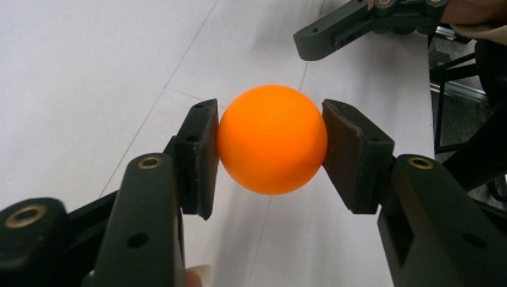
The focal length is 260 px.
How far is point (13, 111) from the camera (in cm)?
15.8
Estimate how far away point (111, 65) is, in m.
0.185
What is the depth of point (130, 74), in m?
0.184
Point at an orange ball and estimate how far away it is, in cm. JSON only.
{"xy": [272, 144], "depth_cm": 7.6}
